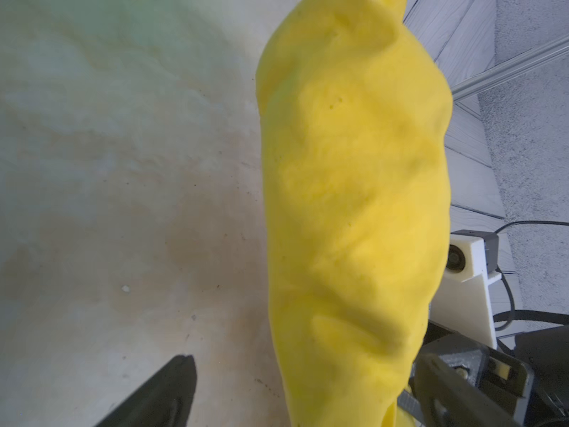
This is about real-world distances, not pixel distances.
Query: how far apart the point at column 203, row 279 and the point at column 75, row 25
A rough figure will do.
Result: ~0.16 m
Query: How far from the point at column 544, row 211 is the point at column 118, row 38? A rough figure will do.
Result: ~0.86 m
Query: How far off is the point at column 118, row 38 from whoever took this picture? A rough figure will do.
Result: ~0.16 m
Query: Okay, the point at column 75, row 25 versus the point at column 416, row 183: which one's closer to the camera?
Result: The point at column 416, row 183
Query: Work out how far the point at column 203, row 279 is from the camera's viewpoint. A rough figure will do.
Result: ~0.18 m
